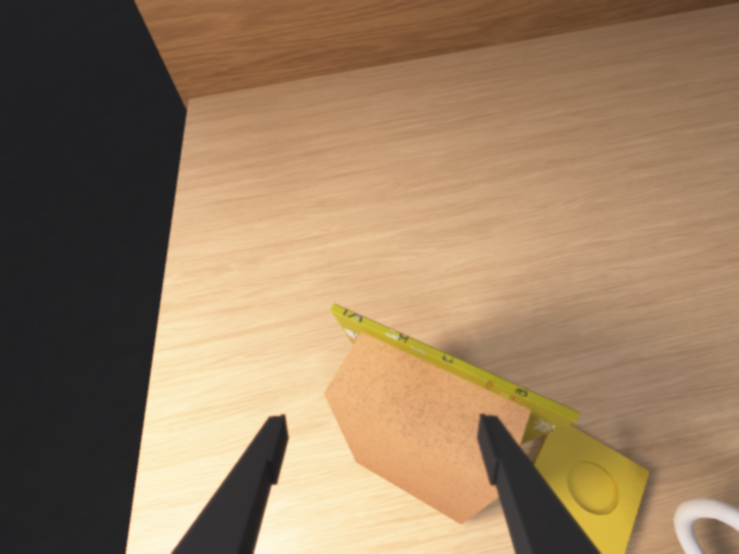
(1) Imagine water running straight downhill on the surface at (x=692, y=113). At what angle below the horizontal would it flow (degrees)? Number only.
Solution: 0
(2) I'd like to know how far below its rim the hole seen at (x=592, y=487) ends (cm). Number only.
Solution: 0.5
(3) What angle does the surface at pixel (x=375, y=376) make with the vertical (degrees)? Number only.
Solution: 90
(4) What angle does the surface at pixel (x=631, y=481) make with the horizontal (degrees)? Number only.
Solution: 0
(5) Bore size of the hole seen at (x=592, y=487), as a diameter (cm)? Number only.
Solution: 3.5
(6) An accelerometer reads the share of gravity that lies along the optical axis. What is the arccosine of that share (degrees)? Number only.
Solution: 37
